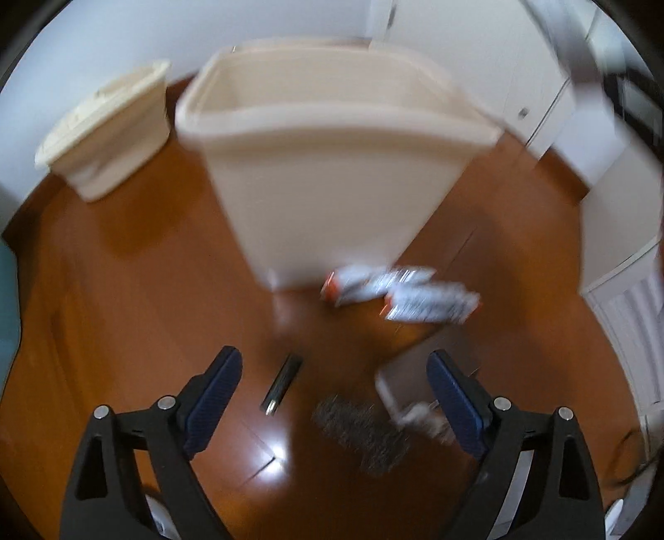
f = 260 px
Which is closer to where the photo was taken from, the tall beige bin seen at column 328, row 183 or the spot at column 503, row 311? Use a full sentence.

In the comparison between the tall beige bin seen at column 328, row 183 and the spot at column 503, row 311, the closer to the camera is the tall beige bin seen at column 328, row 183.

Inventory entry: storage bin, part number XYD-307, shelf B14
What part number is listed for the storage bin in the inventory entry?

The part number listed for the storage bin is XYD-307.

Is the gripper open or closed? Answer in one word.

Open

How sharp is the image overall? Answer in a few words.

Somewhat soft and blurry

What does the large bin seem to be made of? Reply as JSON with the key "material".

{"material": "plastic"}

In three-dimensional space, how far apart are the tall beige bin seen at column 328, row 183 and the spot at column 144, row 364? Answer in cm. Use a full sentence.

distance from the tall beige bin seen at column 328, row 183 to the spot at column 144, row 364 is roughly 28.1 centimetres

